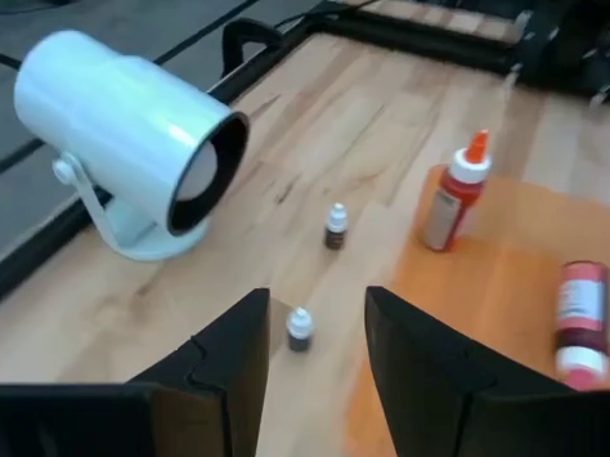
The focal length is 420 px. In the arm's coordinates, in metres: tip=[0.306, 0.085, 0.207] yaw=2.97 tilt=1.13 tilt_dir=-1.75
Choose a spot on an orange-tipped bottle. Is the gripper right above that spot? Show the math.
Orange-tipped bottle: at (456, 195)
Where the gripper would land: below the picture
Offset right in the picture ≈ 0.129 m
Offset up in the picture ≈ 0.195 m
Picture right, in the arm's axes = (cos(yaw), sin(yaw)) = (cos(2.97), sin(2.97)) = (-0.985, 0.171)
Picture up, in the arm's axes = (-sin(yaw), cos(yaw)) = (-0.171, -0.985)
Move = offset right × picture right + offset up × picture up = 0.129 × (-0.985, 0.171) + 0.195 × (-0.171, -0.985) = (-0.160, -0.170) m
Goal = tip + move = (0.306, 0.085) + (-0.160, -0.170) = (0.146, -0.085) m
Distance to move = √((-0.160)² + (-0.170)²) = 0.233 m
Lined up (within 0.02 m)? 0.233 ≥ 0.02, so no
